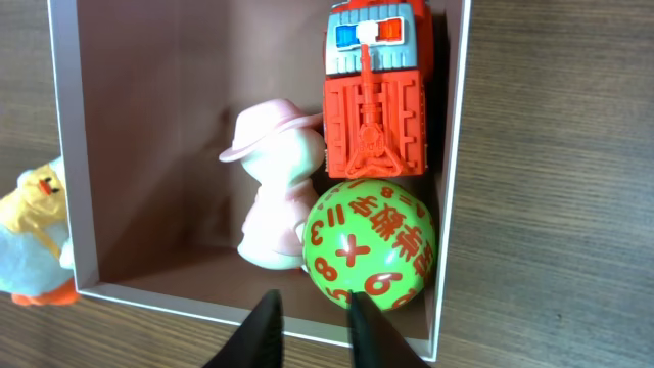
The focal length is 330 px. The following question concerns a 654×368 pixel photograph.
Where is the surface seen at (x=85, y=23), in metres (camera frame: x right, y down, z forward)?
(-0.125, -0.084, 0.172)

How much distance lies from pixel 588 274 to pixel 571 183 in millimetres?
57

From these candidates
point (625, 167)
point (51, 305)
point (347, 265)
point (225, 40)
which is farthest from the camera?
point (51, 305)

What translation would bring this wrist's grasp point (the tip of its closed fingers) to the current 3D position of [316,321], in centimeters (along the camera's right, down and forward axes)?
(-0.3, 3.1, 6.3)

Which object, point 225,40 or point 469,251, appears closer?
point 469,251

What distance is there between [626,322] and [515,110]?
14.3 cm

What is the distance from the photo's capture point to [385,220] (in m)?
0.152

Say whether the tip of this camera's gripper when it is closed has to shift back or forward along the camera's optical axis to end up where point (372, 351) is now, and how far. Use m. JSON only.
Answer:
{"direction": "back", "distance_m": 0.033}

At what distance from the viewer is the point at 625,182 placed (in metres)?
0.189

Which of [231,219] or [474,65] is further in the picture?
[231,219]

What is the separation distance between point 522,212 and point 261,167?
16.2 cm

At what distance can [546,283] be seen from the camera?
206 mm

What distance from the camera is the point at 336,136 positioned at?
6.18 inches

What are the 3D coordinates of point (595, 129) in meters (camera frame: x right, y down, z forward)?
(0.156, -0.031, 0.189)

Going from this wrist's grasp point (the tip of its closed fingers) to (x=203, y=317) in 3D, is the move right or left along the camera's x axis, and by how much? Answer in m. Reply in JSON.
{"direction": "left", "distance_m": 0.058}

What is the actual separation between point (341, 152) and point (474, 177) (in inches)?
4.03

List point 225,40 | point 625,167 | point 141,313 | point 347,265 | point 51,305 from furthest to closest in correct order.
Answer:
point 51,305 > point 141,313 > point 225,40 > point 625,167 > point 347,265

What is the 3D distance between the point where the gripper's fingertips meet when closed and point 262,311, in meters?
0.024

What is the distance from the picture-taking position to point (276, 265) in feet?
0.652

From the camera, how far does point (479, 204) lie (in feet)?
0.688

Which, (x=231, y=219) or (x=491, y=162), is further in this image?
(x=231, y=219)

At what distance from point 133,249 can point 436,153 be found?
0.662 ft

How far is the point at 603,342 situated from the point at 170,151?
31.2 centimetres

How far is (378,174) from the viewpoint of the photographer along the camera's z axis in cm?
15.0

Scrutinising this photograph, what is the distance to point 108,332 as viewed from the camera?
30.0 centimetres

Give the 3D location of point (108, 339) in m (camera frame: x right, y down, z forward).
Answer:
(-0.197, 0.144, 0.301)

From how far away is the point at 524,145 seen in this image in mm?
199
